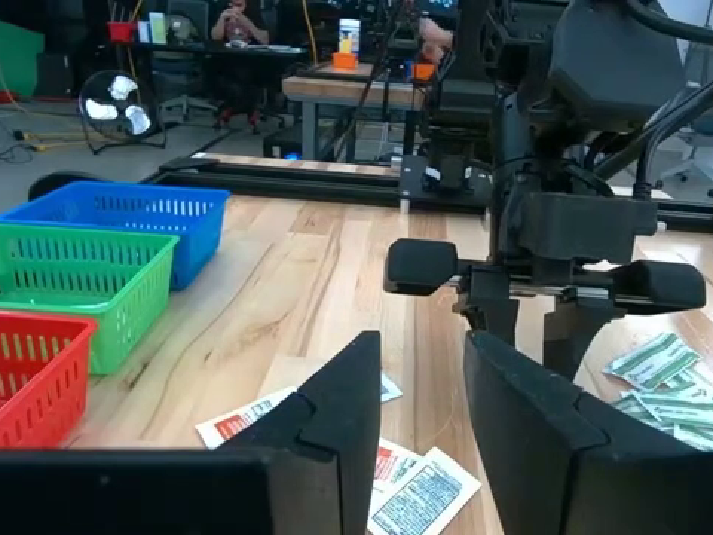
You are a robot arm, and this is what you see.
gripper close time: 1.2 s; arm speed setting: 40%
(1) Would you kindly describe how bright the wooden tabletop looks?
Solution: The wooden tabletop looks brightly and fairly evenly lit.
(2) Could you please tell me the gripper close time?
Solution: The gripper close time is 1.2 s.
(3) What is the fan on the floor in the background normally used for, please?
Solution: Moving air to cool people
(4) How far does the TCP still need to travel forward to reach the level of the white packets located at x=424, y=495? Tell me briefly.
Solution: 0.089 metres or so.
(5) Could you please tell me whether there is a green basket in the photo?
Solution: Yes, there is.
